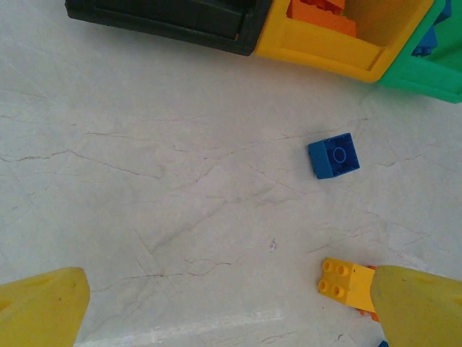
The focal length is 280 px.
<question>Which way should the blue brick located at (333,155) slide to reach the nearer side edge of the photo, right or left?</question>
<answer>Right.</answer>
<question>Which of the image's two halves, left or right, should you print if you want the blue brick located at (333,155) out of the print?</question>
<answer>Left.</answer>
<question>Would a small leftward step of the gripper, as seen by the wrist camera, shrink its side-to-side gap to the yellow brick located at (345,282)?</question>
<answer>No.</answer>
<question>Someone sees this photo directly on a screen. Which half, left or right, should they look at to find the yellow brick located at (345,282)?</question>
<answer>Right.</answer>
